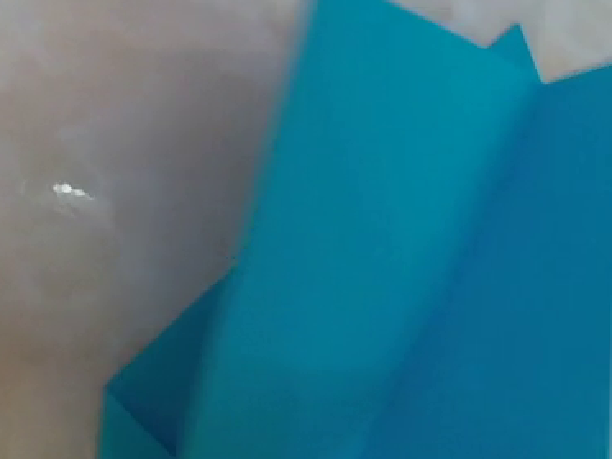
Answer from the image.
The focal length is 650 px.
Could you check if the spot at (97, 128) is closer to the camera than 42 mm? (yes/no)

no

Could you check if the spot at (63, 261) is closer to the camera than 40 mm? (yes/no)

no

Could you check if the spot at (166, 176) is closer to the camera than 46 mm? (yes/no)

no

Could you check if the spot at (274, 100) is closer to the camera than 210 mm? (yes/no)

yes

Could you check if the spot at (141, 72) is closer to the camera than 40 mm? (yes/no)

no

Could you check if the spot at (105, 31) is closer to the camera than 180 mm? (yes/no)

yes

